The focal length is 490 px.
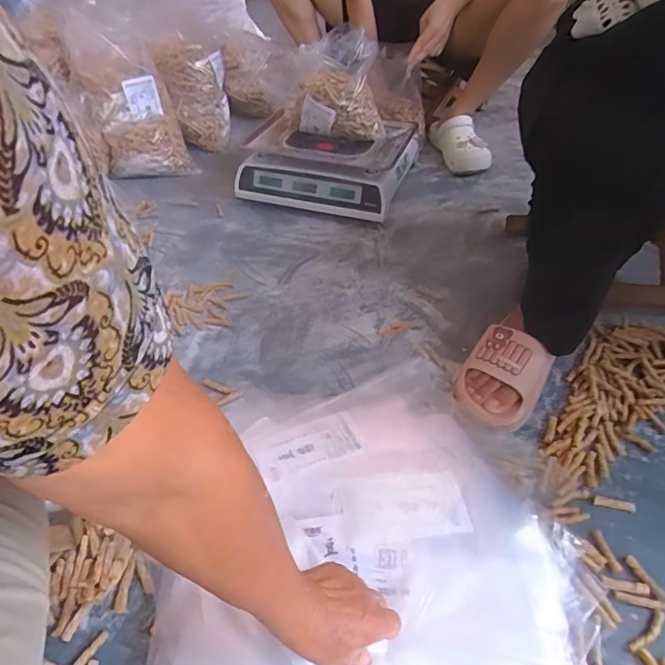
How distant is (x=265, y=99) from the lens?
144.2 cm

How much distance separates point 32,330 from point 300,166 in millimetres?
969

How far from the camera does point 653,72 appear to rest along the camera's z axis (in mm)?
487

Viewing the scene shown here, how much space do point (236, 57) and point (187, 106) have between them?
31.3 centimetres

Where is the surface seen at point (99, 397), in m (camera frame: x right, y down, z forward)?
(-0.078, 0.022, 0.165)

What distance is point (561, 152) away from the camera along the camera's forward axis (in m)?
0.662

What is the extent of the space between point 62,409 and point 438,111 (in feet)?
5.456

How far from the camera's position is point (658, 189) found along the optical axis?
667 millimetres

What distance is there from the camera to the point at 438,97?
157.4 centimetres

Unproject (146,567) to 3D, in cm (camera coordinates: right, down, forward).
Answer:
(-19.7, 24.9, 52.1)

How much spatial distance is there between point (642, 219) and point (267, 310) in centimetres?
59.8

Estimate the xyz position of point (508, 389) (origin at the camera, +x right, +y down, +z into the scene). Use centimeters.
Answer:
(23.0, 7.4, 64.6)

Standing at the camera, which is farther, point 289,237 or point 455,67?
point 455,67

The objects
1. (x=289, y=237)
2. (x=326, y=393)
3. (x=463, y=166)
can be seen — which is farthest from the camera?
(x=463, y=166)

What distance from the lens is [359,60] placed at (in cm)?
102.4

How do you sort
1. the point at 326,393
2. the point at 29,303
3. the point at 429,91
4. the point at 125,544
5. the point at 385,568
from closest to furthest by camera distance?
the point at 29,303 < the point at 385,568 < the point at 125,544 < the point at 326,393 < the point at 429,91

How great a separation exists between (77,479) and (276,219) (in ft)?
2.998

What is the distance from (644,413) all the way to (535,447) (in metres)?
0.172

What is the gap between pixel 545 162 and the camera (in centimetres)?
70.7

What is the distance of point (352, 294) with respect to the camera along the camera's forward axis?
2.853 feet

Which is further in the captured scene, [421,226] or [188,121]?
[188,121]

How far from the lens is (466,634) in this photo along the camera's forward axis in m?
0.437

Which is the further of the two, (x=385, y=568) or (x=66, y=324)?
(x=385, y=568)
